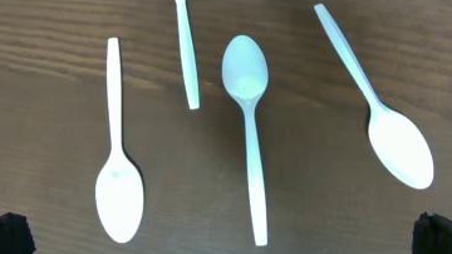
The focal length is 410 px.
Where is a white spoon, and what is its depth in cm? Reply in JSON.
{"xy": [118, 186], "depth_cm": 31.7}
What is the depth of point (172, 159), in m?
0.322
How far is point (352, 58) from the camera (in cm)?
33.0
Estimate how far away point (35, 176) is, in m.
0.328
